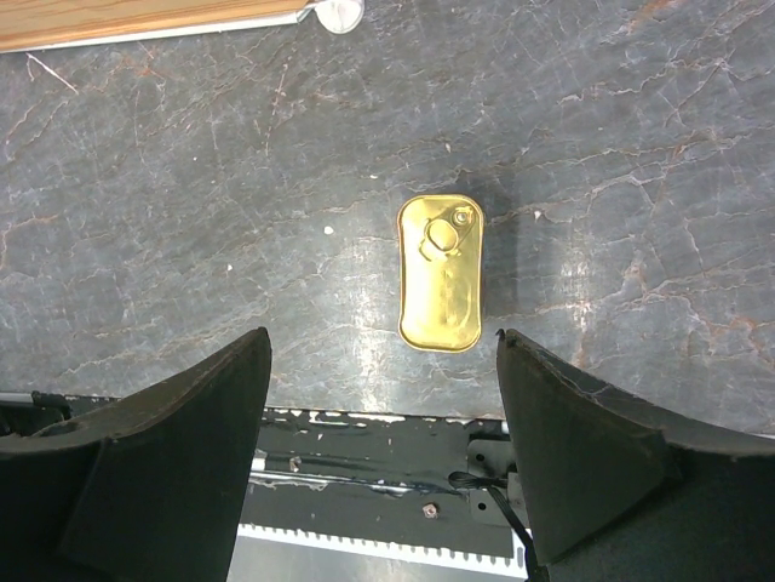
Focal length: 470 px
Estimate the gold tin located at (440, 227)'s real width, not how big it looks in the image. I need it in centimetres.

approximately 5.1 centimetres

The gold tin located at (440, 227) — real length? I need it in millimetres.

approximately 100 millimetres

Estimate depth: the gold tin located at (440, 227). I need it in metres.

approximately 0.302 metres

